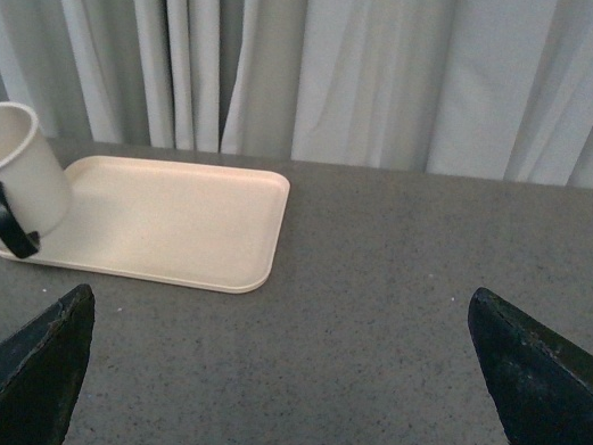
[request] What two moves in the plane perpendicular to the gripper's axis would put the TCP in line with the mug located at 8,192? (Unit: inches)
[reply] left by 8, down by 5
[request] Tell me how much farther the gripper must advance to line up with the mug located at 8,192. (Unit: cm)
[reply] 27
